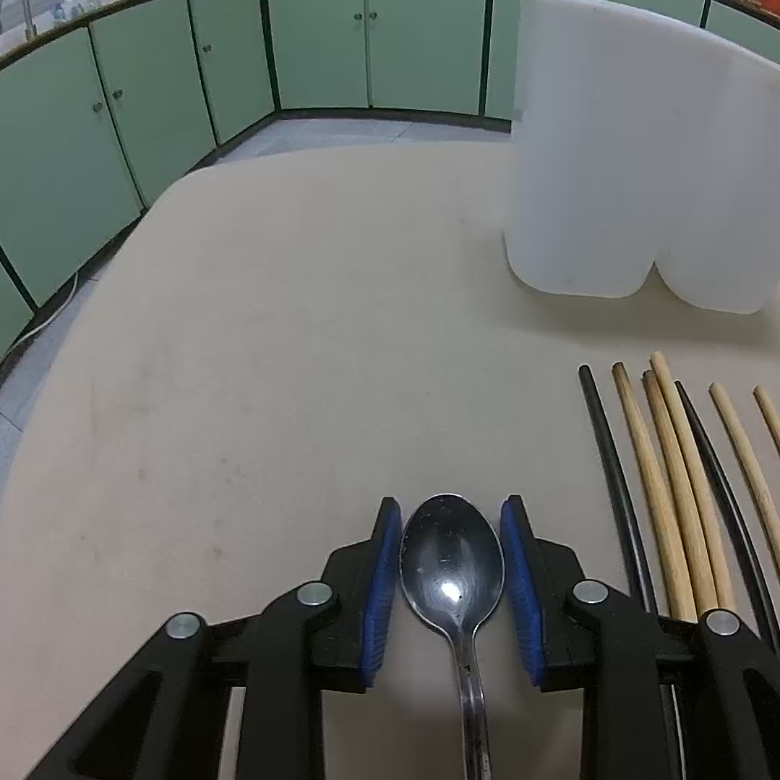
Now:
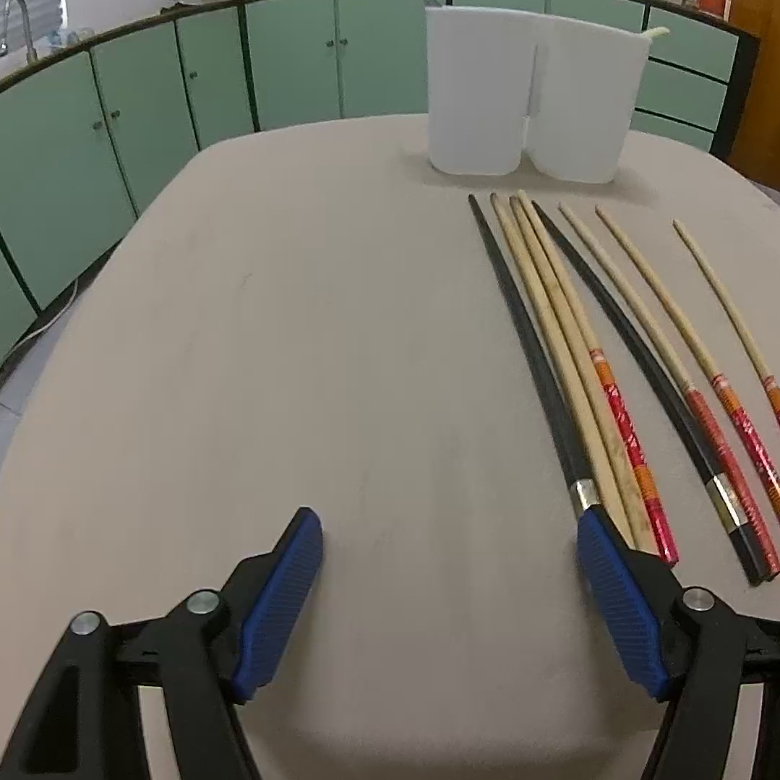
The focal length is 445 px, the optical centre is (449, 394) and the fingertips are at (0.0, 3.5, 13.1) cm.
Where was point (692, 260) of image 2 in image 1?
out of view
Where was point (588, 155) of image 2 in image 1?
[745, 280]
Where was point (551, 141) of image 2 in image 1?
[701, 253]
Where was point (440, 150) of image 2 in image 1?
[535, 251]
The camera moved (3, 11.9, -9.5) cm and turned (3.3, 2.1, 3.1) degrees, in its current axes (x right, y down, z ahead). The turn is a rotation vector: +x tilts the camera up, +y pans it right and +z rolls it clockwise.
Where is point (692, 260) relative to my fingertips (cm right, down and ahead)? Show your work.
Match in image 1: out of view, so can't triangulate
Estimated depth ≈ 23.0 cm
Right of the camera ≈ 14.6 cm
Down from the camera ≈ -8.1 cm
Offset = (right, down, depth) - fingertips = (14.6, -8.1, 23.0) - (0.0, 3.5, 13.1) = (14.6, -11.6, 9.9) cm
Would closing now pinch that exact spot? no
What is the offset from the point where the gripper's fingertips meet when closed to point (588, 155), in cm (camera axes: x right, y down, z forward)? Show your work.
Match in image 1: (745, 280)
Lens distortion: too large to triangulate
Estimated depth ≈ 27.1 cm
Right of the camera ≈ 9.8 cm
Down from the camera ≈ -17.0 cm
Offset = (right, down, depth) - fingertips = (9.8, -17.0, 27.1) - (0.0, 3.5, 13.1) = (9.8, -20.5, 14.0) cm
Would closing now pinch that exact spot? no
